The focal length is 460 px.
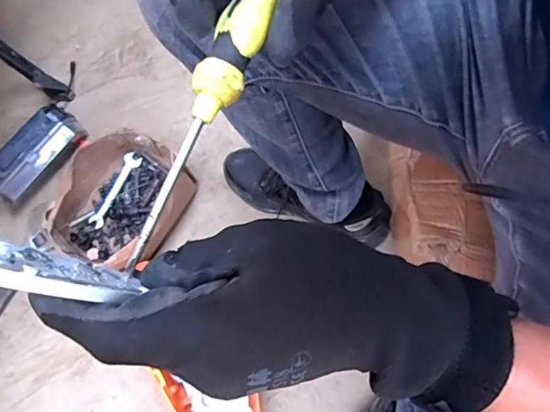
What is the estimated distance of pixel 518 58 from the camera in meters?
0.38

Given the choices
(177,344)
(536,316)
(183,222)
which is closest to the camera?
(177,344)

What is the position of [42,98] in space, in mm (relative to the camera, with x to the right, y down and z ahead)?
(-425, -197, 828)

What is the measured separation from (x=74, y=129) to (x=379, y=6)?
1.895ft

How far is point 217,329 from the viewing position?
0.17 m

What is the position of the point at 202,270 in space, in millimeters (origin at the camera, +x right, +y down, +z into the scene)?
(-32, 28, 202)

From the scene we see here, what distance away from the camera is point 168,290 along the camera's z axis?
0.18 m

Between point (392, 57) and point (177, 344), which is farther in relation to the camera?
point (392, 57)

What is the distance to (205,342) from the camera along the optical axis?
170 millimetres

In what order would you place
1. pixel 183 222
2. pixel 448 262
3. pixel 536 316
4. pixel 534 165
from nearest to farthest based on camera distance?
1. pixel 536 316
2. pixel 534 165
3. pixel 448 262
4. pixel 183 222

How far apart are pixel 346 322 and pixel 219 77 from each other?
130mm

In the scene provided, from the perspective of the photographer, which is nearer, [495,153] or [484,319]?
[484,319]

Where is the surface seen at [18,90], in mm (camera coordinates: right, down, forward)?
(-467, -211, 826)

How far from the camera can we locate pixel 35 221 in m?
0.75

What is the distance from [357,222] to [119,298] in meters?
0.49

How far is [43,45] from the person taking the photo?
0.85 metres

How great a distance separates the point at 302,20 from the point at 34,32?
32.52 inches

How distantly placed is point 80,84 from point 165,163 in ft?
0.79

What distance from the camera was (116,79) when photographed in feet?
2.72

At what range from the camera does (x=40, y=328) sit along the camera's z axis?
693mm

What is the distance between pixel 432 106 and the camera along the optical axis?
40.9cm

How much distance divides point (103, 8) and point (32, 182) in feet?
1.26

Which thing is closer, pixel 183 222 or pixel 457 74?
pixel 457 74
